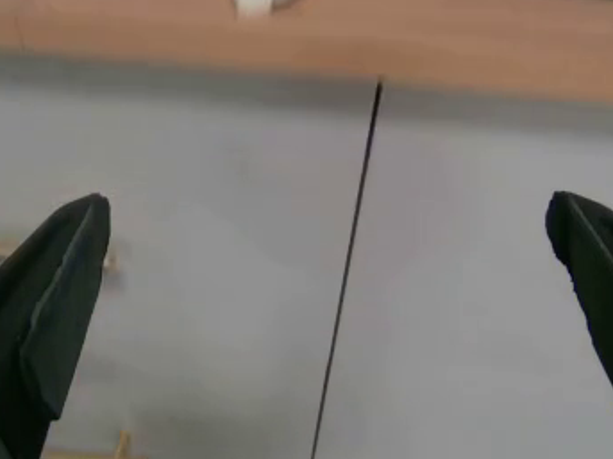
the spot at pixel [217, 208] depth estimate:
322 millimeters
the spot at pixel [385, 124] camera range:
286 millimeters
line length the spot at pixel [217, 208] to the spot at pixel [122, 13]:
118 millimeters
depth of the spot at pixel [208, 324]:
388 millimeters
viewer distance to the spot at pixel [113, 361]:
414 millimeters
distance from camera to the spot at pixel [145, 61]:
252 millimeters
front-most of the spot at pixel [331, 286], the spot at pixel [122, 13]:
The spot at pixel [122, 13]
